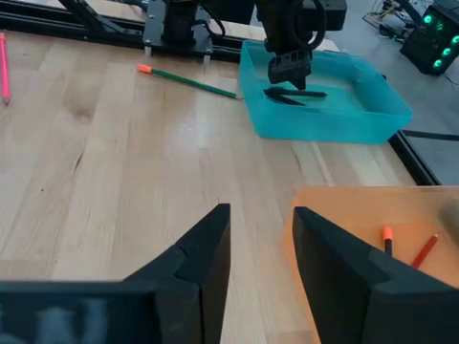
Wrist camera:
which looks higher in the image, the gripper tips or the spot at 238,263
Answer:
The gripper tips.
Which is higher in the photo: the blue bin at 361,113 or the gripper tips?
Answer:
The blue bin at 361,113.
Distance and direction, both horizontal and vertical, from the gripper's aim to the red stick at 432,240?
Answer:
Right by 9.8 inches, then down by 6.6 inches.
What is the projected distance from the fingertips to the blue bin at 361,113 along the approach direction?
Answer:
Approximately 14.4 inches.
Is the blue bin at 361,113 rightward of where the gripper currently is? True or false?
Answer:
True.
